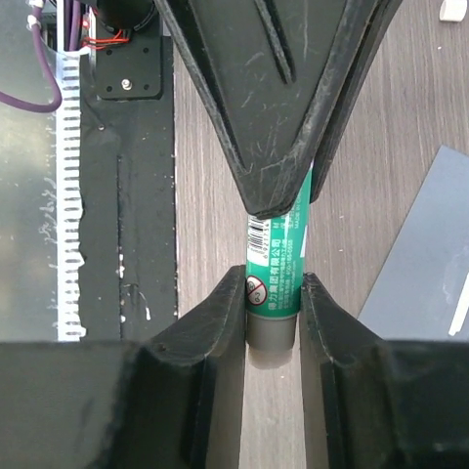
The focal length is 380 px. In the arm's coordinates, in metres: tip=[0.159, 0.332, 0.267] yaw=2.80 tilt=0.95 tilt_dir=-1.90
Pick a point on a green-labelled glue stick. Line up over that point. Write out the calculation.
Green-labelled glue stick: at (276, 239)
Where the gripper would land: (273, 280)
Error right in the picture ≈ 0.001 m
Error up in the picture ≈ 0.014 m
Picture right, in the arm's axes = (cos(yaw), sin(yaw)) = (cos(2.80), sin(2.80)) = (-0.942, 0.335)
Picture up, in the arm's axes = (-sin(yaw), cos(yaw)) = (-0.335, -0.942)
Move = error right × picture right + error up × picture up = 0.001 × (-0.942, 0.335) + 0.014 × (-0.335, -0.942) = (-0.006, -0.013) m
New position = tip + move = (0.159, 0.332) + (-0.006, -0.013) = (0.153, 0.319) m
Distance to move = √((-0.006)² + (-0.013)²) = 0.014 m
Lined up already (within 0.02 m)? 0.014 < 0.02, so yes
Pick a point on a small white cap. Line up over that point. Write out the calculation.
Small white cap: at (456, 17)
Where the gripper would land: (273, 280)
Error right in the picture ≈ 0.181 m
Error up in the picture ≈ 0.266 m
Picture right, in the arm's axes = (cos(yaw), sin(yaw)) = (cos(2.80), sin(2.80)) = (-0.942, 0.335)
Picture up, in the arm's axes = (-sin(yaw), cos(yaw)) = (-0.335, -0.942)
Move = error right × picture right + error up × picture up = 0.181 × (-0.942, 0.335) + 0.266 × (-0.335, -0.942) = (-0.260, -0.190) m
New position = tip + move = (0.159, 0.332) + (-0.260, -0.190) = (-0.101, 0.142) m
Distance to move = √((-0.260)² + (-0.190)²) = 0.322 m
Lined up already (within 0.02 m)? 0.322 ≥ 0.02, so no
